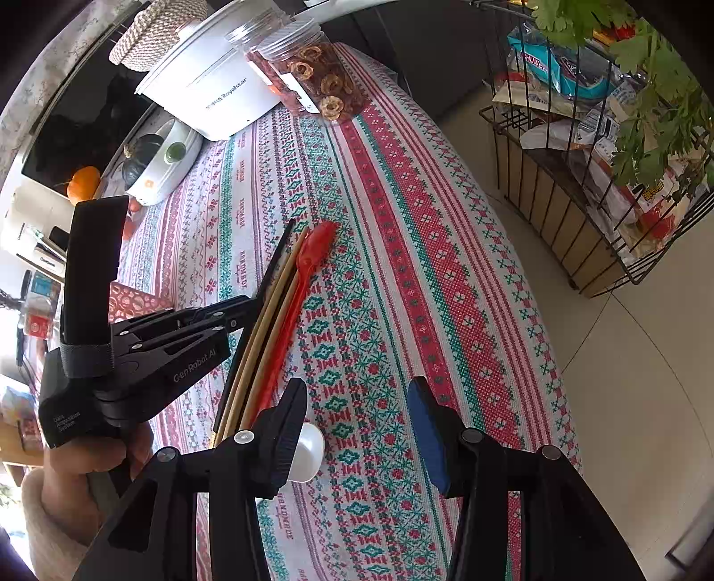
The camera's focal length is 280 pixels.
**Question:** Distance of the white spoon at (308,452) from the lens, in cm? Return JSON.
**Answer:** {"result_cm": 16}

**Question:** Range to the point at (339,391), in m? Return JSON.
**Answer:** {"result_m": 0.17}

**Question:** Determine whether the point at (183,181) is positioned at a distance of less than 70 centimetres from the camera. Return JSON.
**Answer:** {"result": true}

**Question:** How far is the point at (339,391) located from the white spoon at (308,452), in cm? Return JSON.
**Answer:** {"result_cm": 5}

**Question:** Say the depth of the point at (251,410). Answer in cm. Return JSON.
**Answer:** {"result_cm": 19}

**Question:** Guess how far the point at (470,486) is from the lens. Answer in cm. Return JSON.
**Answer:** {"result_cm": 6}

